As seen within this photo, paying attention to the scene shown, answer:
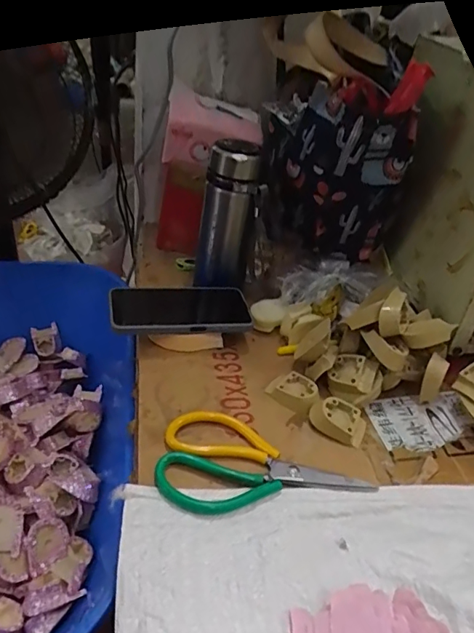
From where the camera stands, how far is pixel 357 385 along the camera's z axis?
51.4 centimetres

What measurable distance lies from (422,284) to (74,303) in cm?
59.8

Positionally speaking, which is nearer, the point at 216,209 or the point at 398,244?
the point at 216,209

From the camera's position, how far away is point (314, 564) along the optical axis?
391 mm

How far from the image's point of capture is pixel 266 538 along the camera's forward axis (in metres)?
0.403

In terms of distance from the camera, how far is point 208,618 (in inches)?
13.80

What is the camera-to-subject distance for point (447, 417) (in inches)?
20.83

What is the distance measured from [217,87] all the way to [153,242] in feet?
0.799

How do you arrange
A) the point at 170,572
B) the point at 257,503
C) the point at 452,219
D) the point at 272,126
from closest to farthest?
the point at 170,572
the point at 257,503
the point at 452,219
the point at 272,126

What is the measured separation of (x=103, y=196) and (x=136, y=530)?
123.5 centimetres

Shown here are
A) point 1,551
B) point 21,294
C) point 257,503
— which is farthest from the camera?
point 21,294

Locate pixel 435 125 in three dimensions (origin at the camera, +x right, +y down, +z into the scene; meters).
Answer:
(0.230, -0.221, 0.569)

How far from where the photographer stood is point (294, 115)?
1.857 feet

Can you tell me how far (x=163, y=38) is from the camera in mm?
600

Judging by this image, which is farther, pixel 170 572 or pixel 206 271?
pixel 206 271

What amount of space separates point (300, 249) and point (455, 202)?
0.211m

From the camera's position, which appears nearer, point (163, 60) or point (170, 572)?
point (170, 572)

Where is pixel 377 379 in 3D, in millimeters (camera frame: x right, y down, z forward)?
(149, 66, 520)

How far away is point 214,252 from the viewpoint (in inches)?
24.82

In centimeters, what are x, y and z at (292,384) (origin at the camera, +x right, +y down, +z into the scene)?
(6.0, 7.4, 53.3)

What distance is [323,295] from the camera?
612mm

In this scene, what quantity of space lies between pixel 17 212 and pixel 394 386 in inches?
22.13

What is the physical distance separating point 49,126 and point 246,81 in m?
0.340
